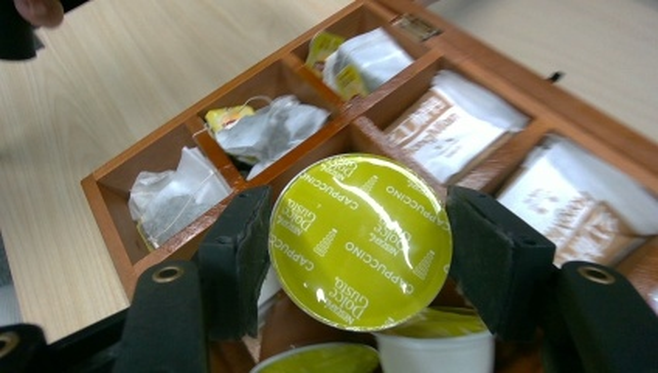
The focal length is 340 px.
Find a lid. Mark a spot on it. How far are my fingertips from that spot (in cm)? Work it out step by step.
Where the fingertips would meet: pixel (355, 205), depth: about 11.2 cm
Lid: pixel (362, 238), depth: about 8.5 cm
Ahead = object depth - fingertip depth = 8.5 - 11.2 = -2.7 cm
Right of the fingertips: about 0.0 cm
Down from the fingertips: about 0.7 cm
Straight-line distance = sqrt(ahead^2 + right^2 + down^2) = sqrt((-2.7)^2 + 0.0^2 + 0.7^2) = 2.8 cm
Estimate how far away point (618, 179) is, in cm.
13.4
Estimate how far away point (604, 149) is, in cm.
13.8
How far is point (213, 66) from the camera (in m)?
0.271
